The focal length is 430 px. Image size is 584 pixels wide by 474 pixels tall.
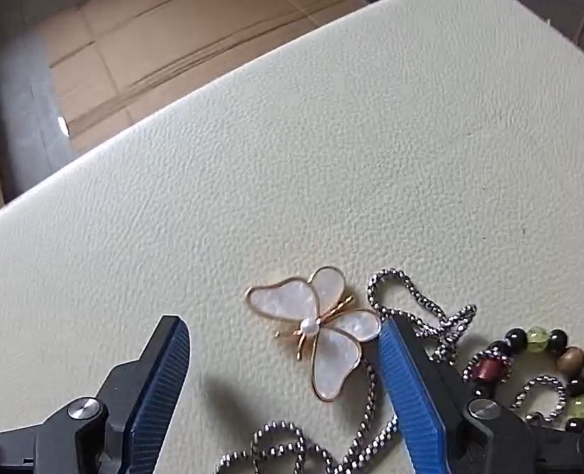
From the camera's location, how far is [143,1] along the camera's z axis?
0.912 metres

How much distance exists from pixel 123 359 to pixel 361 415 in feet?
0.251

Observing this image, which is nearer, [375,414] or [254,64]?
[375,414]

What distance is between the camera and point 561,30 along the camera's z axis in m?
0.471

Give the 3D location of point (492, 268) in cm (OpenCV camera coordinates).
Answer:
(6.6, 1.1, 13.2)

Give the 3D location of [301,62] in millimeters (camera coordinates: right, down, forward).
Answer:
(4, -74, 173)

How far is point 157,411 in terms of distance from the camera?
0.087 m

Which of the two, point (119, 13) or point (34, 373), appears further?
point (119, 13)

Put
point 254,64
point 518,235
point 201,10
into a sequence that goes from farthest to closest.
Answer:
point 201,10
point 254,64
point 518,235

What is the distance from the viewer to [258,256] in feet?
0.460

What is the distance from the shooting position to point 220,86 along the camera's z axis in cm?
17.1

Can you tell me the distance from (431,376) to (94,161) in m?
0.147

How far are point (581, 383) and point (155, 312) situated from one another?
140 mm

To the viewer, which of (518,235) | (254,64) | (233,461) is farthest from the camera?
(254,64)

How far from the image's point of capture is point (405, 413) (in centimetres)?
9.0

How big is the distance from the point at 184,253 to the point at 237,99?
68mm

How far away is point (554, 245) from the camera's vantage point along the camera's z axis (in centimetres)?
13.3

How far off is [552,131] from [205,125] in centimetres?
14.1

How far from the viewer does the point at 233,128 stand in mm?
162

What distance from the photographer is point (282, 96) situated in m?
0.166

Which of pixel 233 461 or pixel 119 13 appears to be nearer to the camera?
pixel 233 461

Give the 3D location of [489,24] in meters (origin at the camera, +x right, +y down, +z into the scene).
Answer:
(0.096, -0.100, 0.174)

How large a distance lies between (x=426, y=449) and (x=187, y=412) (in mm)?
75
